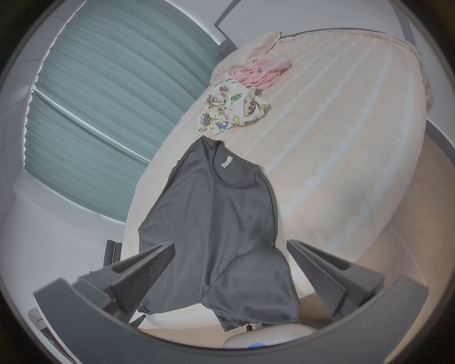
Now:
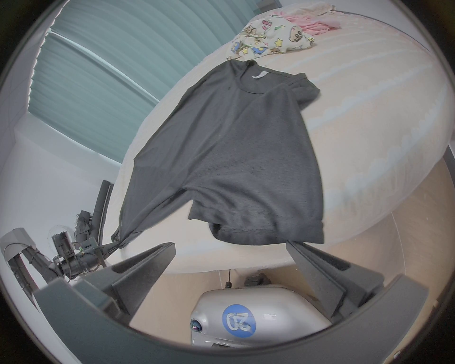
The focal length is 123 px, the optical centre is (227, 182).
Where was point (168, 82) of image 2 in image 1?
[154, 142]
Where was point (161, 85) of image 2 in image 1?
[149, 145]
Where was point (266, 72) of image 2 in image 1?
[231, 158]
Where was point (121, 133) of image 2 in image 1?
[118, 194]
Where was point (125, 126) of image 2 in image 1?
[122, 187]
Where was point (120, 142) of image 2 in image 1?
[119, 202]
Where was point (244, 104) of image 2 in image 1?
[220, 197]
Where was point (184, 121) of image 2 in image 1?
[176, 203]
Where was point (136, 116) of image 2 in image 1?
[130, 176]
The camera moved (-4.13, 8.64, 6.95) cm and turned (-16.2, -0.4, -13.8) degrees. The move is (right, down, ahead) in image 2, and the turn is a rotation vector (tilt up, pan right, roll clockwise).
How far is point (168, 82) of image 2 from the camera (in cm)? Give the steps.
Match in image 1: (154, 142)
Lens distortion: too large to triangulate
Estimated depth ≈ 116.9 cm
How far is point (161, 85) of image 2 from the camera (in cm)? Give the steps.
Match in image 1: (149, 145)
Lens distortion: too large to triangulate
Estimated depth ≈ 117.2 cm
